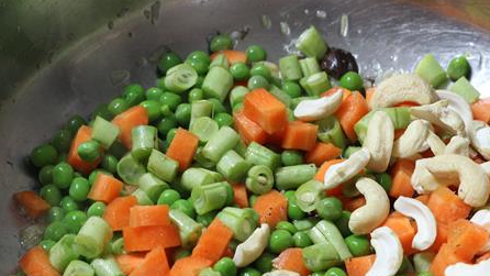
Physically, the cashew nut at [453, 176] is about 2.5 centimeters in length.
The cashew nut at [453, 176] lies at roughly 41.1 centimeters from the camera.
